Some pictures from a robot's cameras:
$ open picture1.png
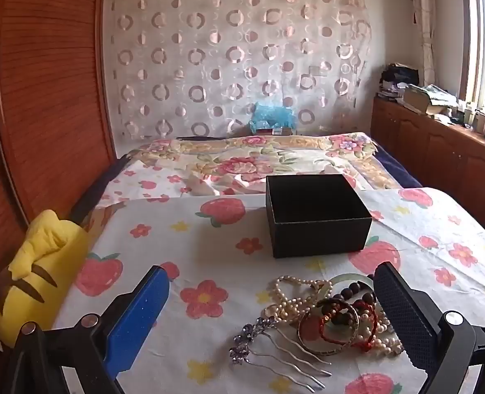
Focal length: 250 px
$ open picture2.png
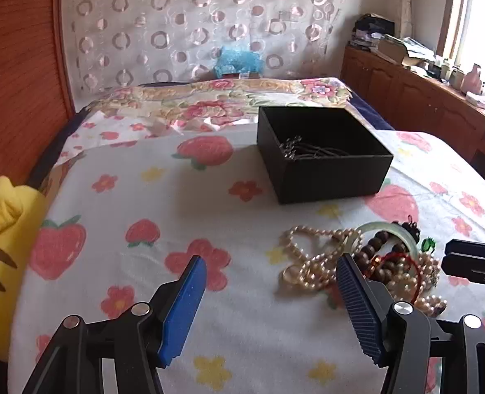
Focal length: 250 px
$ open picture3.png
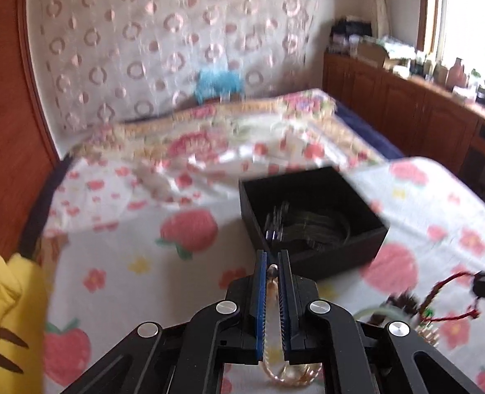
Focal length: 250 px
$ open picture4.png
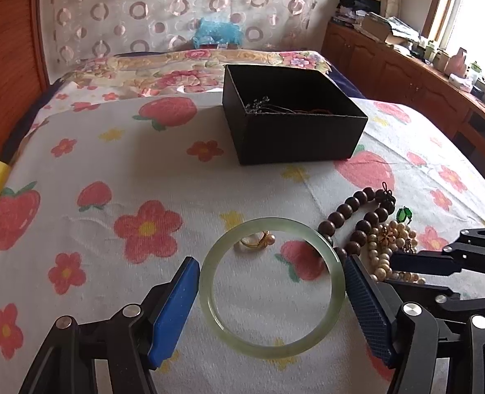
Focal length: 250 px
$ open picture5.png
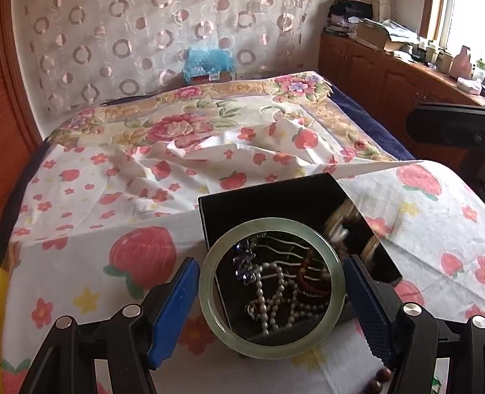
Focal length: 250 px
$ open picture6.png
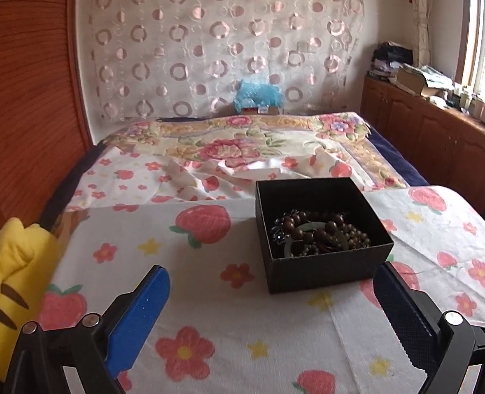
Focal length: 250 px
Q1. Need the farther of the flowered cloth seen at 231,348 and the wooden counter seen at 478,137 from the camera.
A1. Between the wooden counter seen at 478,137 and the flowered cloth seen at 231,348, the one that lies farther from the camera is the wooden counter.

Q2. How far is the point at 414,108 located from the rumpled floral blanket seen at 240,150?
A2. Straight-line distance, the point at 414,108 to the rumpled floral blanket seen at 240,150: 1.29 meters.

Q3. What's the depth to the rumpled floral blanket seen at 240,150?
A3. The rumpled floral blanket seen at 240,150 sits 1.13 meters from the camera.

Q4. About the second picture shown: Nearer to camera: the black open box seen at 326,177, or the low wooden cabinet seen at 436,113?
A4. Comparing the black open box seen at 326,177 with the low wooden cabinet seen at 436,113, the nearer to the camera is the black open box.

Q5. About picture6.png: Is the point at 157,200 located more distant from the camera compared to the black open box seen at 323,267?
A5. yes

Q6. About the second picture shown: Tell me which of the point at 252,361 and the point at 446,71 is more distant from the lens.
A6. Of the two, the point at 252,361 and the point at 446,71, the farther is the point at 446,71.

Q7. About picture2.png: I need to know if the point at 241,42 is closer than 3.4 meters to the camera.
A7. yes

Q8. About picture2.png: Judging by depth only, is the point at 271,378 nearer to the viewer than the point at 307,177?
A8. yes

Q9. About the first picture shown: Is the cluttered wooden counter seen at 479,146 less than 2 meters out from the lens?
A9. yes

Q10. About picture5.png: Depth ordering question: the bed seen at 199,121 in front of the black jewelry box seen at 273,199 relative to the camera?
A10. no

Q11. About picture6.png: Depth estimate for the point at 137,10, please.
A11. From where the picture was taken, the point at 137,10 is about 1.44 meters away.

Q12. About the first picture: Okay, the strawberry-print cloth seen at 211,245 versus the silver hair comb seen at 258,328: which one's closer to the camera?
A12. From the camera's viewpoint, the closer of the strawberry-print cloth seen at 211,245 and the silver hair comb seen at 258,328 is the silver hair comb.

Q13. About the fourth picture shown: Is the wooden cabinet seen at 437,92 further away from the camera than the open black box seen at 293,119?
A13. yes

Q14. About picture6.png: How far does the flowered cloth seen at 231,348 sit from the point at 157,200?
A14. Measured in 3D, the distance from the point at 157,200 to the flowered cloth seen at 231,348 is 0.64 meters.

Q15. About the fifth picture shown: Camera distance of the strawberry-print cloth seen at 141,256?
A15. The range from the camera to the strawberry-print cloth seen at 141,256 is 0.24 meters.

